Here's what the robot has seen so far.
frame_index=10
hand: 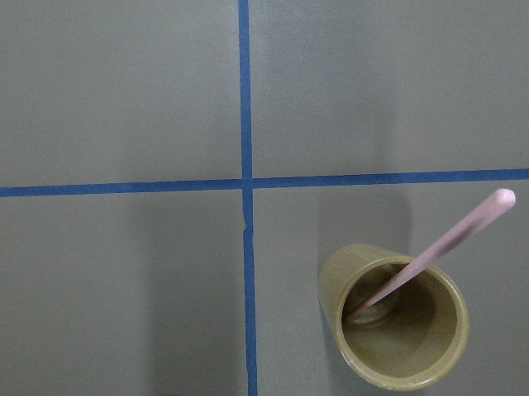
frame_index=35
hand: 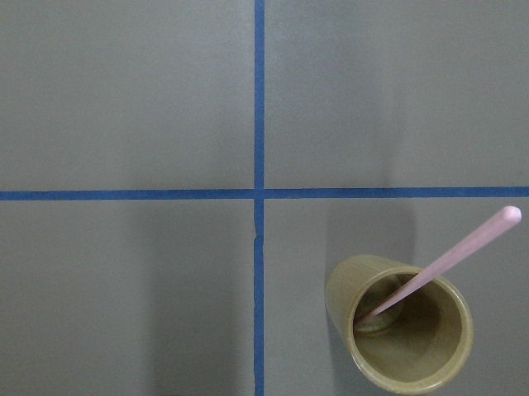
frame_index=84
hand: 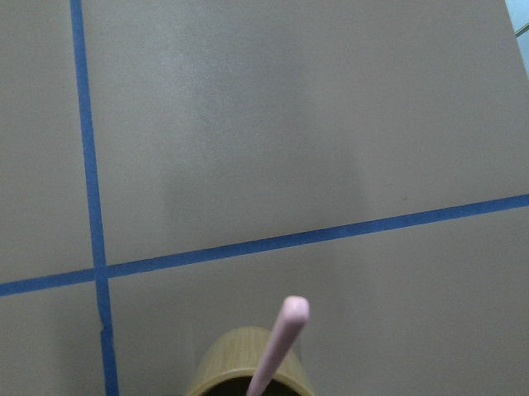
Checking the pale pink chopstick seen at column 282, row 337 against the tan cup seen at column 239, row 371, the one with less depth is the pale pink chopstick.
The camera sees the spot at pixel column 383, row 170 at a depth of 33.2 centimeters.
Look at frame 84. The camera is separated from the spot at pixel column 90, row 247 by 31.2 centimeters.
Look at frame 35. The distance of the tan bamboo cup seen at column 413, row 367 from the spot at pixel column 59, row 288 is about 34.1 centimeters.
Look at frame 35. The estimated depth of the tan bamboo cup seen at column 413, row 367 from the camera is 27.2 centimeters.
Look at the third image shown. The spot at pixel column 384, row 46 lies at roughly 34.9 centimeters from the camera.
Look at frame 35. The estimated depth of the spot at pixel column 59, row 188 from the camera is 39.8 centimeters.
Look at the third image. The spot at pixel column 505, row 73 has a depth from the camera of 35.0 centimeters.
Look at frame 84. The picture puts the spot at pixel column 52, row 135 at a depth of 32.4 centimeters.
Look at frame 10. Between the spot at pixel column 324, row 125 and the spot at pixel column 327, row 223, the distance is 9.5 centimeters.
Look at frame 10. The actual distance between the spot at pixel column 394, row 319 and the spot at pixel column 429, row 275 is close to 10.4 centimeters.
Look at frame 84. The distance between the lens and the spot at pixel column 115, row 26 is 34.2 centimeters.
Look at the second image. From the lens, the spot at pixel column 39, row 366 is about 39.0 centimeters away.
